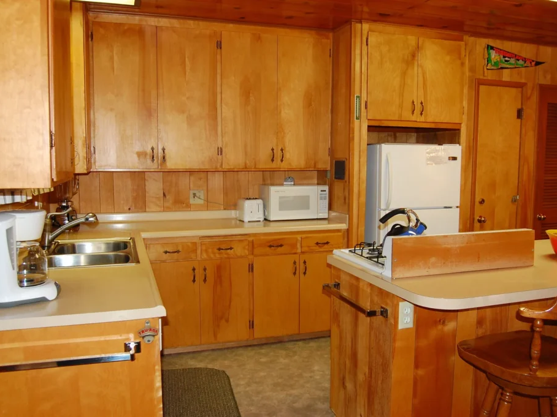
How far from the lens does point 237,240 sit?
3481mm

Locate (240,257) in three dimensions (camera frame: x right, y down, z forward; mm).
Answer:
(-277, 361, 3502)

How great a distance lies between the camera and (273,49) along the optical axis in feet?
12.3

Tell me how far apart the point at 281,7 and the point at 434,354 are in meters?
2.44

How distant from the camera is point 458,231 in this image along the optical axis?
4.04 m

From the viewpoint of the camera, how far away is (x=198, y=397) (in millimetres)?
2849

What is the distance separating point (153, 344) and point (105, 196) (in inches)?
91.1

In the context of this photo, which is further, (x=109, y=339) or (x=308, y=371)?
(x=308, y=371)

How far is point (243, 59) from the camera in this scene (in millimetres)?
3676

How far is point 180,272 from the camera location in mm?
3391

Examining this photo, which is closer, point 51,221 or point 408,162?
point 51,221

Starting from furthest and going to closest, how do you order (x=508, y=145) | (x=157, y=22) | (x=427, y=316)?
(x=508, y=145)
(x=157, y=22)
(x=427, y=316)

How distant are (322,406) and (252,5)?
103 inches

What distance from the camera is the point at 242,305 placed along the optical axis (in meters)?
3.54

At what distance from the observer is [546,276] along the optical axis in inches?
80.3

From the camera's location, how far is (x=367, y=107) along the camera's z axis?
12.0ft

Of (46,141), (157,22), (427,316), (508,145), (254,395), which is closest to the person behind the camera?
(46,141)

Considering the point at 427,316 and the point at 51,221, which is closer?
the point at 427,316

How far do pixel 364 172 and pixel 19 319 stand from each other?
266 cm

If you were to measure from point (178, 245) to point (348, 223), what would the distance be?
1.30 meters

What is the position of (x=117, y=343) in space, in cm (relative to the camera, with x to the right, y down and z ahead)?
(-58, 49, 171)

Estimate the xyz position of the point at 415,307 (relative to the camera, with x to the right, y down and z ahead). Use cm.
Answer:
(57, 41, 197)

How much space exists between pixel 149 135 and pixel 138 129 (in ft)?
0.27
